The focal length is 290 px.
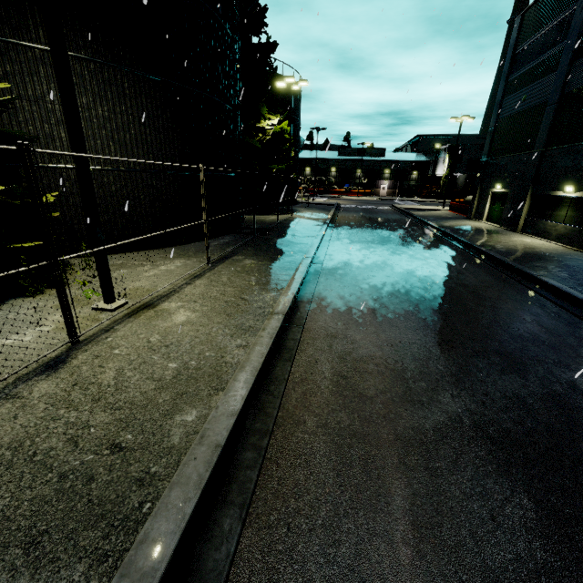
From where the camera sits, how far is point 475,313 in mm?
7223

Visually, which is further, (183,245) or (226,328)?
(183,245)

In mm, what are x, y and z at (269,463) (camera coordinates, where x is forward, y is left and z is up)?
(3225, 247, -1899)

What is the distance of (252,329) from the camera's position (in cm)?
645

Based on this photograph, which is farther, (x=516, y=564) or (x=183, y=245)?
(x=183, y=245)

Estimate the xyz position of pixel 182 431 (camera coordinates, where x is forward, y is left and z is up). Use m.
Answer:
(3.83, 1.43, -1.84)

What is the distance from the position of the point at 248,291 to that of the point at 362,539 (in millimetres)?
6410

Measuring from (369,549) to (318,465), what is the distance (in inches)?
33.8

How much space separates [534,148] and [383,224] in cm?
1012

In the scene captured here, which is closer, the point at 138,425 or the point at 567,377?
the point at 138,425

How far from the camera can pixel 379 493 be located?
2955 mm

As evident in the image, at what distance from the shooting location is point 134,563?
6.95 feet

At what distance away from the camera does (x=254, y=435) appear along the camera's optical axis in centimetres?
347

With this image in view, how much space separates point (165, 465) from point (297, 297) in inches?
193

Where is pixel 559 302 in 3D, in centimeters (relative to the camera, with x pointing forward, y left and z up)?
(793, -730, -31)

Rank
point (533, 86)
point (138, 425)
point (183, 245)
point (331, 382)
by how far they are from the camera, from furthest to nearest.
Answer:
1. point (533, 86)
2. point (183, 245)
3. point (331, 382)
4. point (138, 425)

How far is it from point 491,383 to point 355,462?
290 centimetres

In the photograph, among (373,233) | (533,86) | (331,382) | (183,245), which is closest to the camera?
(331,382)

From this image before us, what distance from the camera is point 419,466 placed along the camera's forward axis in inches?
128

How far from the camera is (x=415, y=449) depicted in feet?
11.3

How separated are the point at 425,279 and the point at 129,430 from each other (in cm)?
914

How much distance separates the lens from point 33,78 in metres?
8.33

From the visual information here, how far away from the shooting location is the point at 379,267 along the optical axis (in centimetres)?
1091
